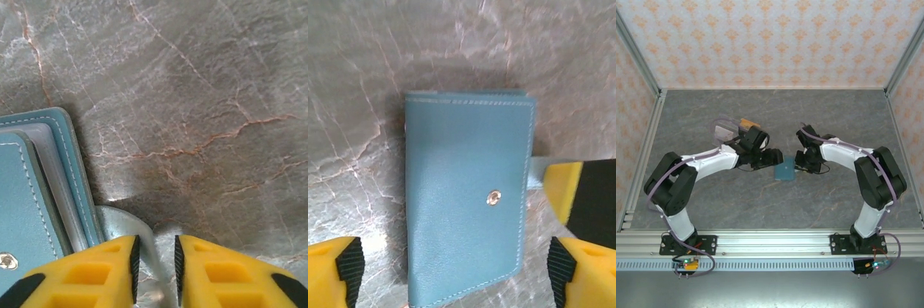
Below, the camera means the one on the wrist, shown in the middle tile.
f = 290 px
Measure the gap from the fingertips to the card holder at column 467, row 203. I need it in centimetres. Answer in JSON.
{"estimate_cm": 4.9}

